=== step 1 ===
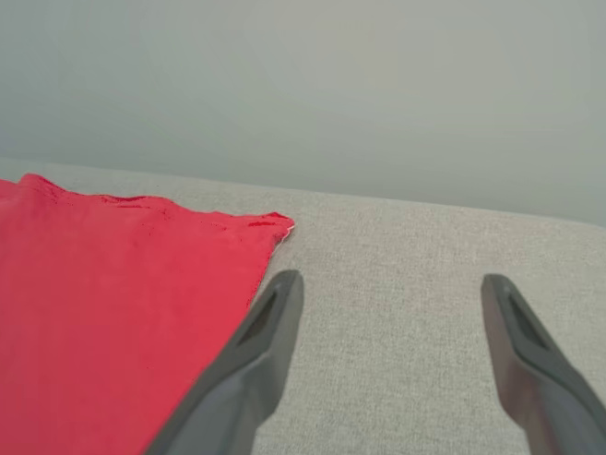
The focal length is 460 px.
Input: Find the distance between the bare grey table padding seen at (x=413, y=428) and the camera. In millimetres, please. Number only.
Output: 267
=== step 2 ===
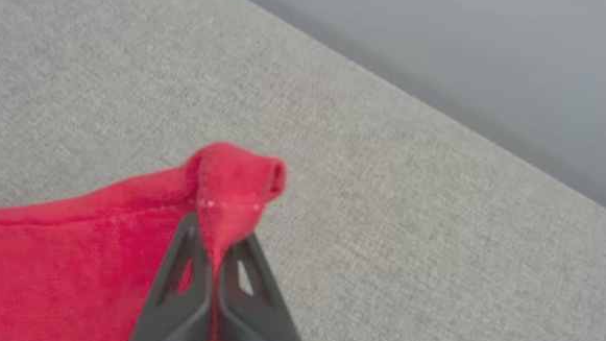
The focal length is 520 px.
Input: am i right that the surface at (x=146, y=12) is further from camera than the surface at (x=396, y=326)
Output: Yes
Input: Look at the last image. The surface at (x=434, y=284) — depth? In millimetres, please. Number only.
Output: 240
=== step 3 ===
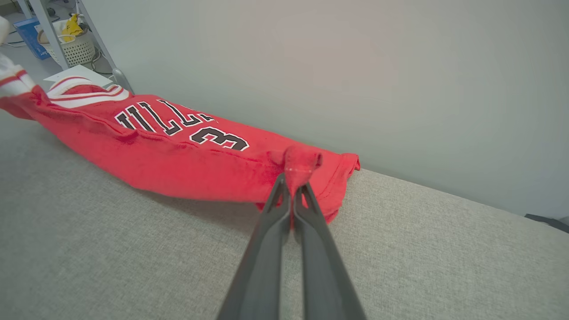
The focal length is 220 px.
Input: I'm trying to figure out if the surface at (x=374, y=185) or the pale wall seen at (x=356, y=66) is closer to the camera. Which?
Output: surface at (x=374, y=185)
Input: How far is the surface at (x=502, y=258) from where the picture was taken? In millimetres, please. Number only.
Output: 207
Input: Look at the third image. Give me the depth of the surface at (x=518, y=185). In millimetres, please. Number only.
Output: 384
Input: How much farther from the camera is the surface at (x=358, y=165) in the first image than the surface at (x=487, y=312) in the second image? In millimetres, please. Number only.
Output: 413
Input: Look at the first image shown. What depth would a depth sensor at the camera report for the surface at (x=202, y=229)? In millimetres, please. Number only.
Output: 415
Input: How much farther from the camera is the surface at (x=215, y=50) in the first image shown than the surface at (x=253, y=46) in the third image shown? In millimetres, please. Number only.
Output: 199
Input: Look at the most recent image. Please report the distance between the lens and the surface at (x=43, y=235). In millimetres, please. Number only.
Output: 189
